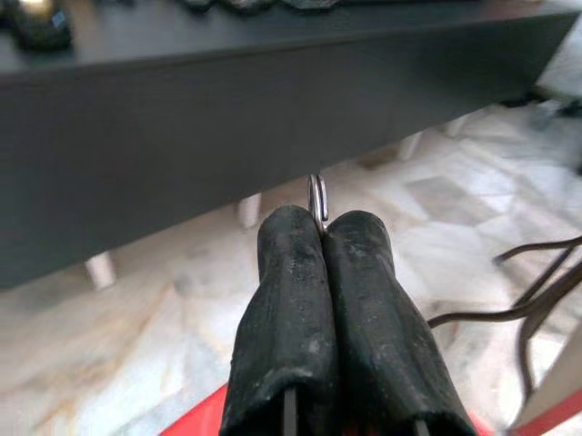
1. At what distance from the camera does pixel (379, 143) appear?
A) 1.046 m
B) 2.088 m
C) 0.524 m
A
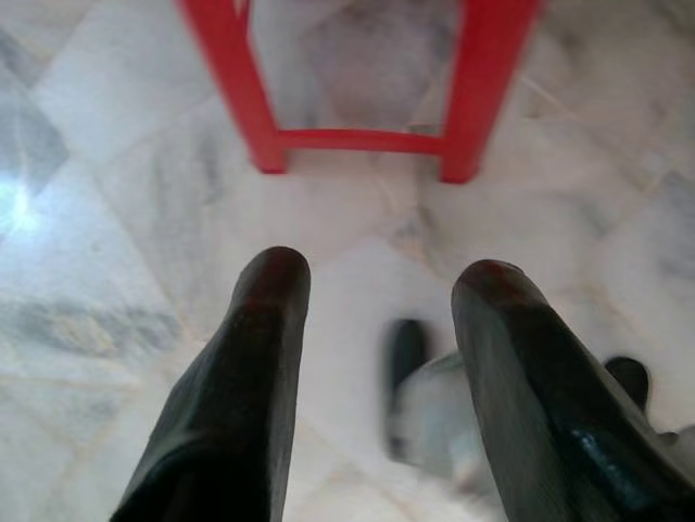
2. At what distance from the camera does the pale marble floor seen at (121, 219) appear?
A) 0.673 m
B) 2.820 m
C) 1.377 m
A
